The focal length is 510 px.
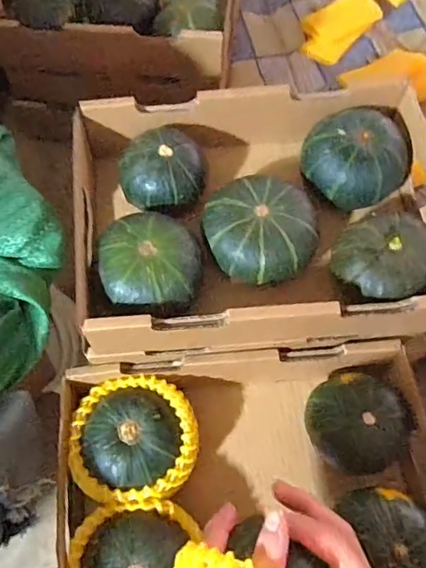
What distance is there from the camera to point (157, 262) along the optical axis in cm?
39.4

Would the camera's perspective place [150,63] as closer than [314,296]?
No

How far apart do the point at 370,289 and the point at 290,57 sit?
1.860 feet

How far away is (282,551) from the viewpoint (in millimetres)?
264

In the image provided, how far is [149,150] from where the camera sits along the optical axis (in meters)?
0.434

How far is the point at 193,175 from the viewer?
0.449m

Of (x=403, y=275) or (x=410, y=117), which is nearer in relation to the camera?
(x=403, y=275)

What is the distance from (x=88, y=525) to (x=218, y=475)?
0.411 ft

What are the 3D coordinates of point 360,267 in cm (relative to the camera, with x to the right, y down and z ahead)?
(11.8, -1.3, 41.8)

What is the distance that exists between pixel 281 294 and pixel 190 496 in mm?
201

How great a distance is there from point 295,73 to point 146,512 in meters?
0.702

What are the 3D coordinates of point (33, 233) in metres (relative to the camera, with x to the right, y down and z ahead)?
(-0.154, -0.043, 0.422)

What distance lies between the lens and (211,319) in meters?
0.387

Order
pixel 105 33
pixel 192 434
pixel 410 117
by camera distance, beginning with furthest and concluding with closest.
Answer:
pixel 105 33 → pixel 410 117 → pixel 192 434

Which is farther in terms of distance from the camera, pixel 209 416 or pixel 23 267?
pixel 209 416

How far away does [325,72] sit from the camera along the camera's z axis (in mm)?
830

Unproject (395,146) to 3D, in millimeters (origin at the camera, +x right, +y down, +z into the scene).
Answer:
(157, -119, 453)

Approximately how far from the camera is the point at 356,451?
1.440ft

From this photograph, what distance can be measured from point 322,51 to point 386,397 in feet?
1.989

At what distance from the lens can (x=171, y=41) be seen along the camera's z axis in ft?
1.942

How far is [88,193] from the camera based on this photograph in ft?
1.509

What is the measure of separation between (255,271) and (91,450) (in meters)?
0.204

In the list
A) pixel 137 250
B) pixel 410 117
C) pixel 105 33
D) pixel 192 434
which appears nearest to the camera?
pixel 137 250
